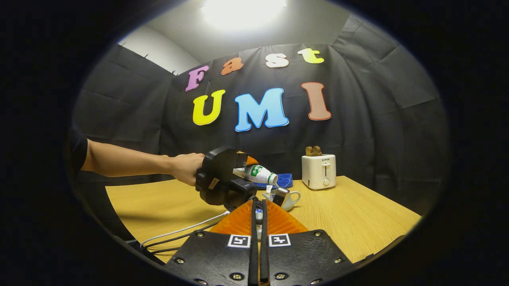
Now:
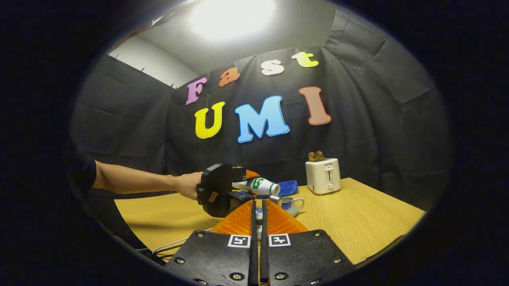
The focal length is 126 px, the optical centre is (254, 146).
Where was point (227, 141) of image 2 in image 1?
[224, 129]
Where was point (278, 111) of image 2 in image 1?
[279, 103]
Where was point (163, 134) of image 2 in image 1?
[160, 120]
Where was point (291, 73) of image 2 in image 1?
[295, 67]
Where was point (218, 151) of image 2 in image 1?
[214, 139]
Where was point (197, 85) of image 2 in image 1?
[198, 73]
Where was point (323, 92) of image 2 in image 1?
[326, 89]
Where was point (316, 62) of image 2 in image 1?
[322, 60]
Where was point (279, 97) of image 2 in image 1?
[281, 90]
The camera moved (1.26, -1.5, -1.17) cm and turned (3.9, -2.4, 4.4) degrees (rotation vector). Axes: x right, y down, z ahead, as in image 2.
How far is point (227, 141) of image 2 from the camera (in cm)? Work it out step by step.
Same point in image 1: (224, 129)
Lens distortion: small
Without the rotation = (224, 129) rotated by (-3.9, 2.4, -4.4) degrees = (229, 140)
Disparity in x = 229 - 227 = 2 px, too small to triangulate
Depth by eye: about 88.6 cm
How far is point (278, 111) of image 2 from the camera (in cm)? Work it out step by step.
Same point in image 1: (279, 103)
Lens distortion: too large to triangulate
Depth by eye: about 79.9 cm
